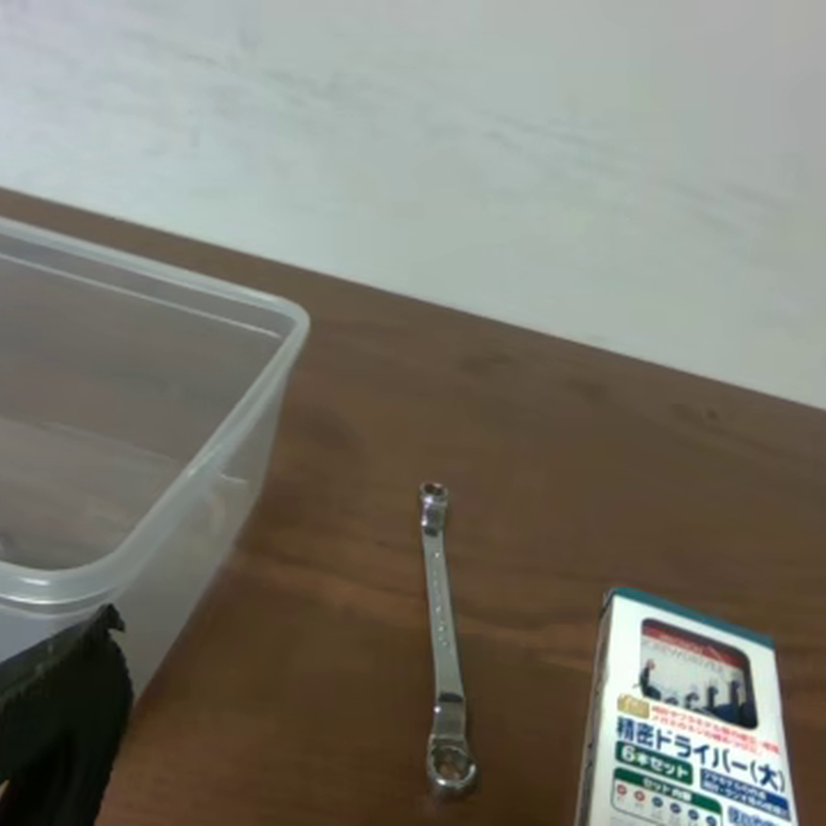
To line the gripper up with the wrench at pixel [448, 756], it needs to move 1.1 cm left.
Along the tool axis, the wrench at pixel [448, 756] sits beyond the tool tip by 12.4 cm.
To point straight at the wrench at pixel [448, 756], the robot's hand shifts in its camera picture down.
